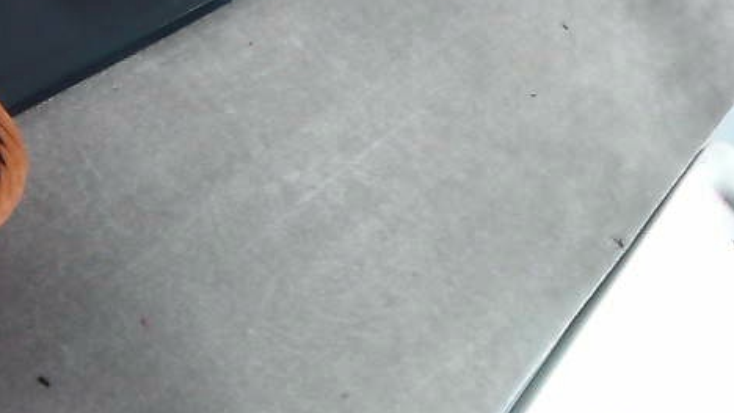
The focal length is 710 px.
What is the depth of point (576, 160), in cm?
44.5
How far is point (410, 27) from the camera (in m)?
0.43
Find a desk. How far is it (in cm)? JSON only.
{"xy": [358, 214], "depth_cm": 36.2}
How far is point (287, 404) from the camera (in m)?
0.31
